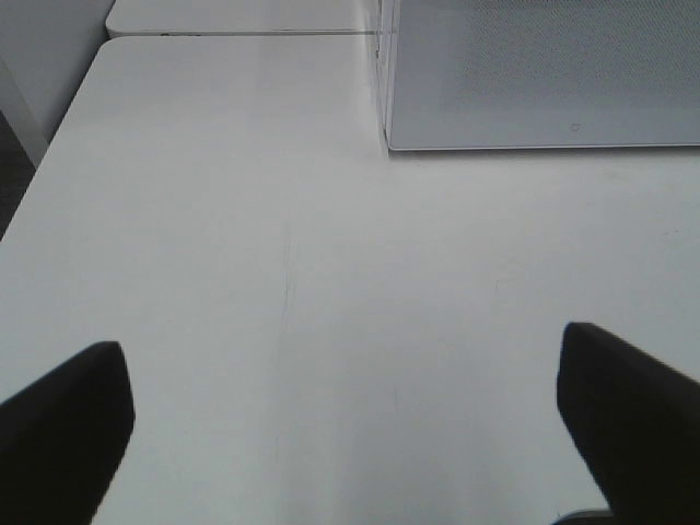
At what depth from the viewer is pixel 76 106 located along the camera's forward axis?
61.2 centimetres

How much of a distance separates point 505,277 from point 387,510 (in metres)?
0.206

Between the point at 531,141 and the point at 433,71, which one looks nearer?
the point at 433,71

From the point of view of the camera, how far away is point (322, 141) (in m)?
0.566

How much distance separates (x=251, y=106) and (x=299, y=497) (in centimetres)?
41.6

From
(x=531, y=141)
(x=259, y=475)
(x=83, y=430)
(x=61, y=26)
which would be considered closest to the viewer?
(x=83, y=430)

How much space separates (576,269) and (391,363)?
180 mm

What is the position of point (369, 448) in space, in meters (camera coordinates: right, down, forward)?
(0.014, 0.140, 0.361)

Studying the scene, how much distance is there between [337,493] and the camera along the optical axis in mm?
344

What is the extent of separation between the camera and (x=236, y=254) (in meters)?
0.471

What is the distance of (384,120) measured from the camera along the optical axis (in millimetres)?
540

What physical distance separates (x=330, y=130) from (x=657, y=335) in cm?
35.5

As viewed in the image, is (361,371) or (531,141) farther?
(531,141)

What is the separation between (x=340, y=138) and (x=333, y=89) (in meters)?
0.089

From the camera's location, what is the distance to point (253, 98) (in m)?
0.616

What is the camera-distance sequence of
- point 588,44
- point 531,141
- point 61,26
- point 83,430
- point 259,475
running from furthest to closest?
1. point 61,26
2. point 531,141
3. point 588,44
4. point 259,475
5. point 83,430

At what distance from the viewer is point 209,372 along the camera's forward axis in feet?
1.309

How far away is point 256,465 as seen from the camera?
0.356 m

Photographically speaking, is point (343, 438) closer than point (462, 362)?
Yes

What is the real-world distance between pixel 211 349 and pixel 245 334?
0.027 m

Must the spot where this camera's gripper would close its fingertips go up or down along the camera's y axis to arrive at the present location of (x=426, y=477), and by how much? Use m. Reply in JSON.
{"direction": "down", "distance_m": 0.122}

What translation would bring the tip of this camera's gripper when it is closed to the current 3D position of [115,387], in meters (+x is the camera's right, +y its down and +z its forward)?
(-0.048, -0.001, -0.007)

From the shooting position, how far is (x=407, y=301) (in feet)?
1.429

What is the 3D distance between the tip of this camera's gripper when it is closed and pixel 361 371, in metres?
0.284

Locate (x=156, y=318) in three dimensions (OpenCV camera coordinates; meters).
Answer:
(-0.151, 0.064, 0.430)

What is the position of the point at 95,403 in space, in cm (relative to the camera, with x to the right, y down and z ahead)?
(-4.9, 3.2, 10.5)

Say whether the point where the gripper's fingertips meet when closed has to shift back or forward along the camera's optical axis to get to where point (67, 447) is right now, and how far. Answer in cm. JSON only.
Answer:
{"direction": "back", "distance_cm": 2.5}
